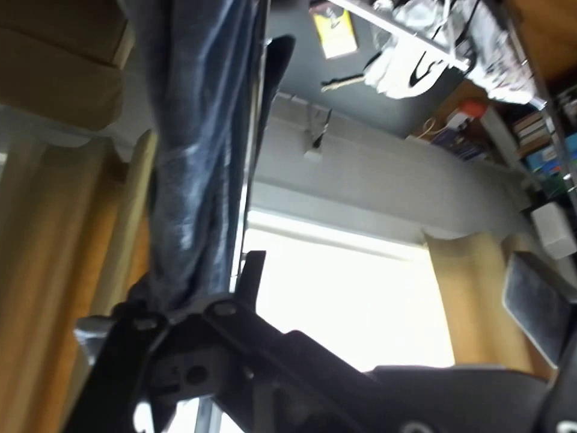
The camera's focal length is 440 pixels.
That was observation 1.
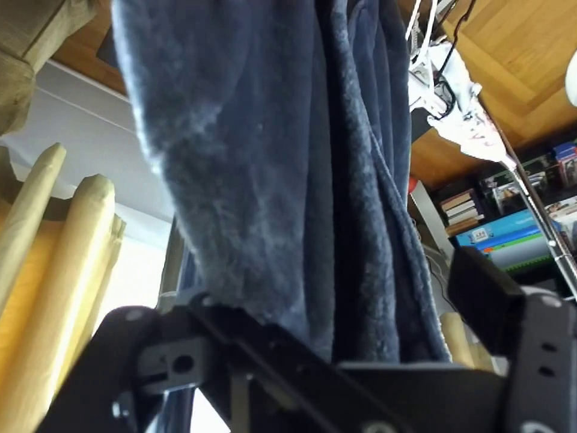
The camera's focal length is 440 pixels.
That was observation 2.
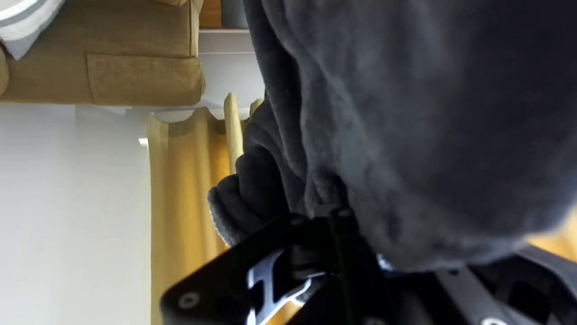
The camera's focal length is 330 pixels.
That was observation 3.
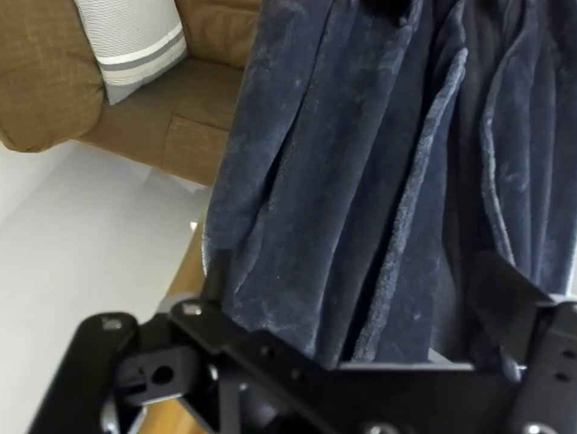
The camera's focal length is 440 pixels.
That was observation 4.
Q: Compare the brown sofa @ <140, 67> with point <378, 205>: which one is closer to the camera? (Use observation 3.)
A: Pretty sure it's point <378, 205>.
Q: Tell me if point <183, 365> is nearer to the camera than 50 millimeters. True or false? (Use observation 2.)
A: false
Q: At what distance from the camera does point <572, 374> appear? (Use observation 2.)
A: Somewhere near 88 millimeters.
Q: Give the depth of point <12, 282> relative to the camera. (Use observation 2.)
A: Looks like 791 millimeters.
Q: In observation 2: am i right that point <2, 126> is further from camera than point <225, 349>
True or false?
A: true
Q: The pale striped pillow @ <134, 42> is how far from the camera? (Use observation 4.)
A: The pale striped pillow @ <134, 42> sits about 1196 millimeters away.
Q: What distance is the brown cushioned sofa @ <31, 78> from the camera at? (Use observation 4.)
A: I'd say 1129 millimeters.
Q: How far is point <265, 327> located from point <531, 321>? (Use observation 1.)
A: 91 millimeters
